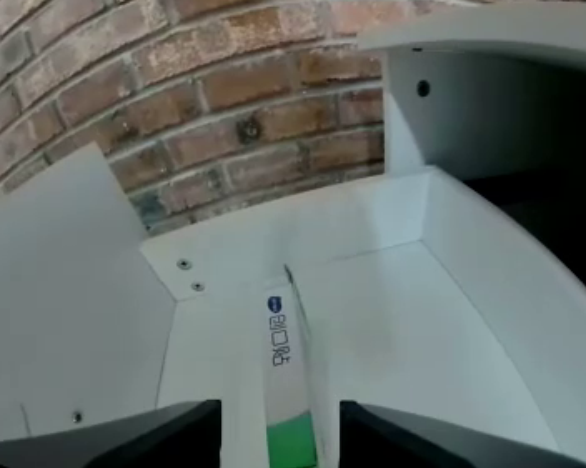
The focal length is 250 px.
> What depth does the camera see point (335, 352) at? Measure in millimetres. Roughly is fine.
Roughly 182 mm
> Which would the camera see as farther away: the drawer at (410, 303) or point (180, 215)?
Point (180, 215)
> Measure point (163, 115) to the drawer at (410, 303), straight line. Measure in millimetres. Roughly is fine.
Roughly 358 mm
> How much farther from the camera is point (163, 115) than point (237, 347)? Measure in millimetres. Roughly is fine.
Roughly 95 mm
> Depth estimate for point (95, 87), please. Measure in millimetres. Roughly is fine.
Roughly 257 mm
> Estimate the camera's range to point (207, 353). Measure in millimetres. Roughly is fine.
Roughly 204 mm
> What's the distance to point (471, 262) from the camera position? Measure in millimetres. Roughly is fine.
Roughly 188 mm
